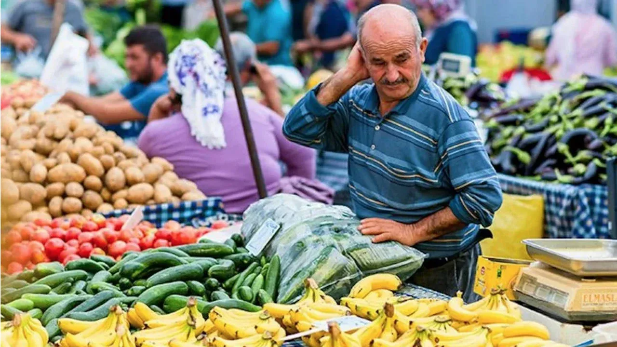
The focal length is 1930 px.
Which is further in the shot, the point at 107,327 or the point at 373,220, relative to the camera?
the point at 373,220

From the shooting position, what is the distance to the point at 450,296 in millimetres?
7625

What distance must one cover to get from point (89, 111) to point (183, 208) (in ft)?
11.5

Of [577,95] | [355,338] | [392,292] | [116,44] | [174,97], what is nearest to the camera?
[355,338]

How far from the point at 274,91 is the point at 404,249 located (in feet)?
25.2

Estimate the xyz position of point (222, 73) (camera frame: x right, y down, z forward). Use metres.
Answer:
(-0.52, -0.60, 11.76)

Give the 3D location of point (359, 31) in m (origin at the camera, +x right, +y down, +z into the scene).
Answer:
(0.19, -0.52, 7.14)

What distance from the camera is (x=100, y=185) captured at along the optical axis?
10.8 metres

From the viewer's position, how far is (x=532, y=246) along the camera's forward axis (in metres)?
6.36

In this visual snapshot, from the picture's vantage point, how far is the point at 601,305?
5.92 metres

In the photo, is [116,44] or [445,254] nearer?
[445,254]

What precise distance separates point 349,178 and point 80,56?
7.29 m

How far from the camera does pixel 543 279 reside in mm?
6187

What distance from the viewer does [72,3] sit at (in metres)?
20.9

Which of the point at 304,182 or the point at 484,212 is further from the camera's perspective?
the point at 304,182

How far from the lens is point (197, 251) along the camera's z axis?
306 inches

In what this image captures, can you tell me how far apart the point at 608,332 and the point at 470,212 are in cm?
138

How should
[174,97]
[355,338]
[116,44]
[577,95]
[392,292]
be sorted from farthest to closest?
[116,44], [577,95], [174,97], [392,292], [355,338]

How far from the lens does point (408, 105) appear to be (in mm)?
7207

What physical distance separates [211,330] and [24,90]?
793 centimetres

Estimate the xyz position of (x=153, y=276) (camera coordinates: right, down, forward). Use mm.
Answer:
(-574, 382, 7141)

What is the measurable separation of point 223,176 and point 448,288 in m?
3.93

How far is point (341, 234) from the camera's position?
7.11 m
